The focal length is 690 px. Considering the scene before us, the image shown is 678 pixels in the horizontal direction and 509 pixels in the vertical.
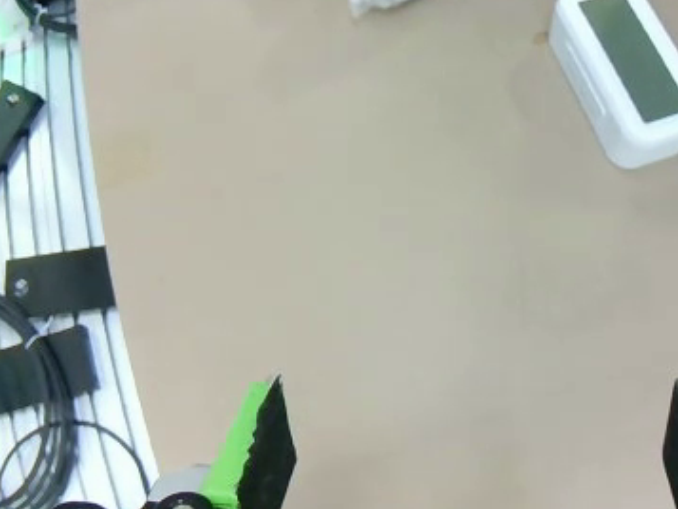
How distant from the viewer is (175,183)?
19.19 inches

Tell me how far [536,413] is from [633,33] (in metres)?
0.274

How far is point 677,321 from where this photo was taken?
42.4 cm

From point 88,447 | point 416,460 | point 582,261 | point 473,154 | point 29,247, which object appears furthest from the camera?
point 29,247

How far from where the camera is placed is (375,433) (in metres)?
0.423

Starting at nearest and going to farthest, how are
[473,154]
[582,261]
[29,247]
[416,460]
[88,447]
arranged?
[416,460] → [582,261] → [473,154] → [88,447] → [29,247]

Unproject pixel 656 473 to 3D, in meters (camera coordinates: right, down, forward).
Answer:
(0.198, 0.145, 0.396)

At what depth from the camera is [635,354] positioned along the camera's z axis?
42.1 centimetres

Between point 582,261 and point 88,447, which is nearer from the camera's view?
point 582,261

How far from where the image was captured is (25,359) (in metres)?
0.593

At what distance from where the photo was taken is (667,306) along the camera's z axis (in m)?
0.427

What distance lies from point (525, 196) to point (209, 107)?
9.44 inches

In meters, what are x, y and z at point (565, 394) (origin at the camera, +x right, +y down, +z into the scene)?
(0.142, 0.091, 0.418)

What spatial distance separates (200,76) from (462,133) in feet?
0.671

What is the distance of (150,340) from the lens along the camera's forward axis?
0.455 metres

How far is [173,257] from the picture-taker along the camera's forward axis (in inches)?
18.54

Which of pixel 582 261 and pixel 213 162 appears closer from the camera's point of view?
pixel 582 261

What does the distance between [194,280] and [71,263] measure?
0.221 m

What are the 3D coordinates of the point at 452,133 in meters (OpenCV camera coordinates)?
(0.080, -0.085, 0.480)

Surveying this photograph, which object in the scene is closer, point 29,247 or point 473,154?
point 473,154

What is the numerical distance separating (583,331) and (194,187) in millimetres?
285

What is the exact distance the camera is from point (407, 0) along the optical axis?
51.8 centimetres

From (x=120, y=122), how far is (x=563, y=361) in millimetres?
365
